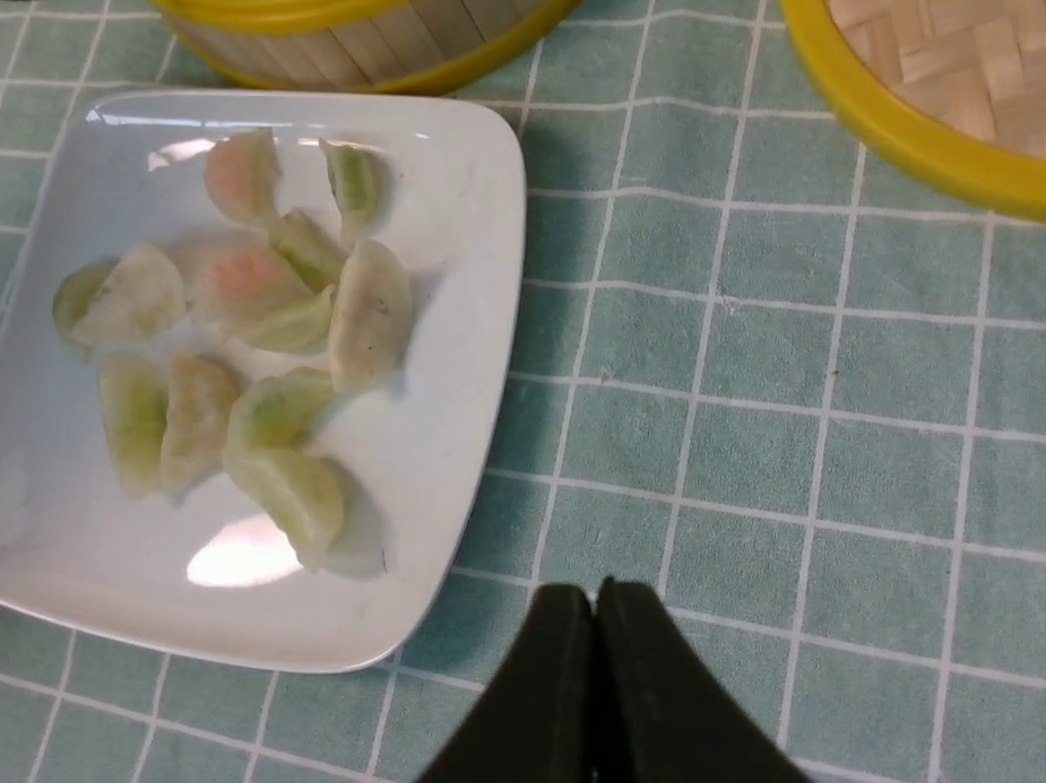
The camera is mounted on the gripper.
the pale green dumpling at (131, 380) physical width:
0.025 m
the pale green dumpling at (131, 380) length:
0.064 m
